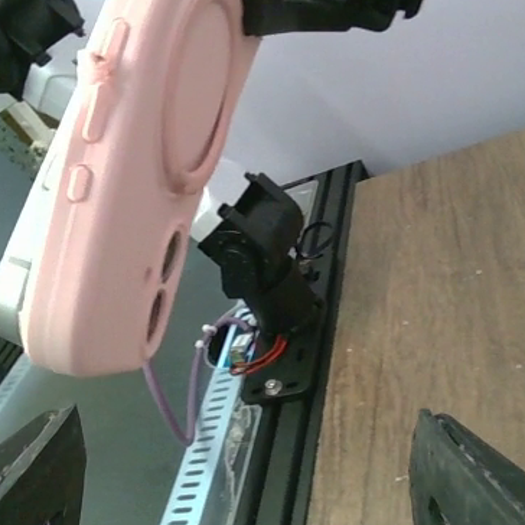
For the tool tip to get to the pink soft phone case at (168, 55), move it 0.019 metres to the left, 0.058 metres up and 0.054 metres forward.
